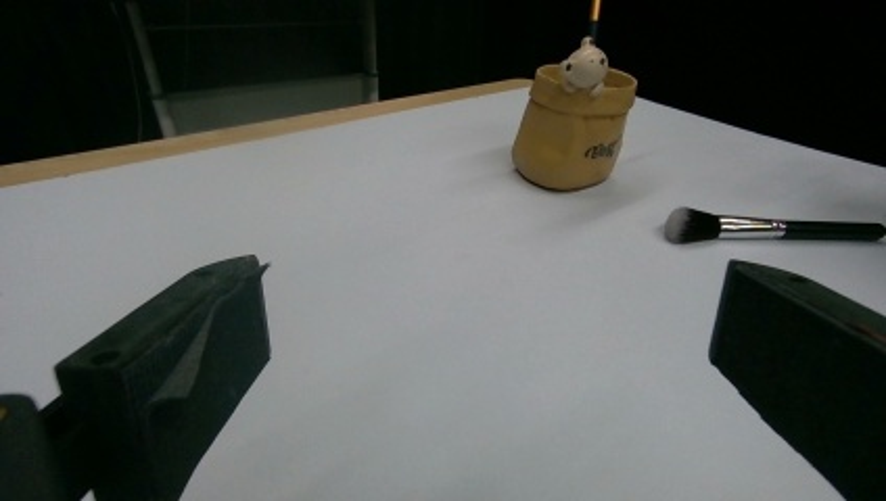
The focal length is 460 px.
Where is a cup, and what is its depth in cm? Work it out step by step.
Pixel: (571, 134)
Endpoints: (526, 111), (621, 141)
Span in pixels = sqrt((621 - 526)**2 + (141 - 111)**2) = 100 px
Physical span ~ 7.5 cm
Depth = focal length * physical span / span in pixels = 460 * 7.5 / 100 = 34.5 cm
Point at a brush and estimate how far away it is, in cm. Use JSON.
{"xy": [692, 224], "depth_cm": 29.3}
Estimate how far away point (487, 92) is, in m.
0.62
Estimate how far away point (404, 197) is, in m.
0.33
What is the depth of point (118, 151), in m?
0.42
